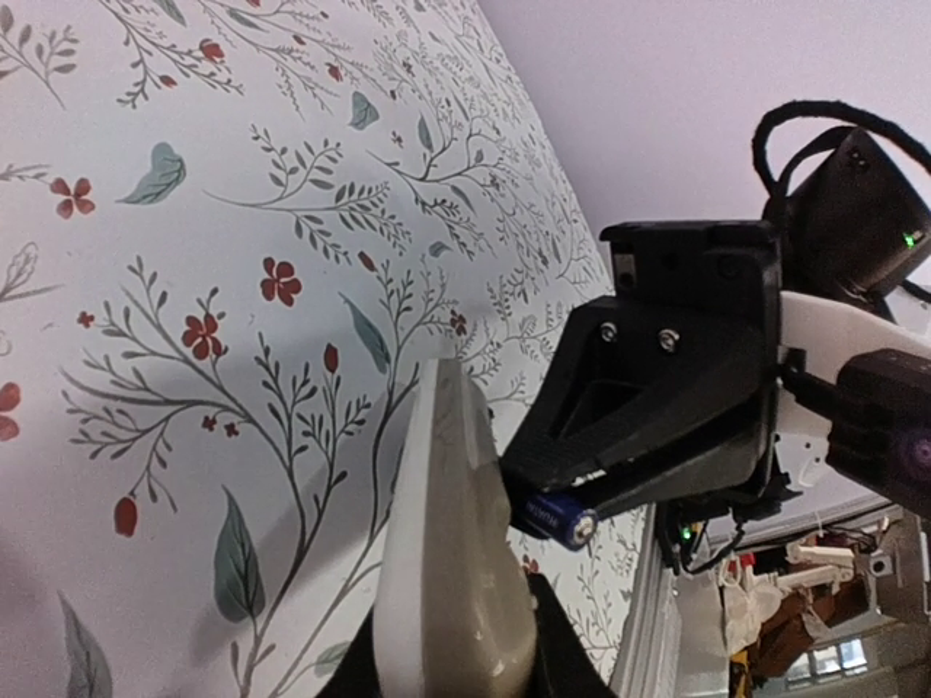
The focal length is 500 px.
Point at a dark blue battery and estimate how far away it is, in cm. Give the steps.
Position in the image: (557, 516)
Opposite edges: (543, 536), (564, 494)
Size in the image = √((564 − 543)² + (536 − 494)²) = 47 px
Actual size ≈ 1.0 cm
Distance from the camera = focal length × actual size / size in the image = 500 × 1.0 / 47 = 10.6 cm
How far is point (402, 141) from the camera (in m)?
0.249
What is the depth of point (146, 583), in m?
0.082
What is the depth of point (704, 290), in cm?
14.0
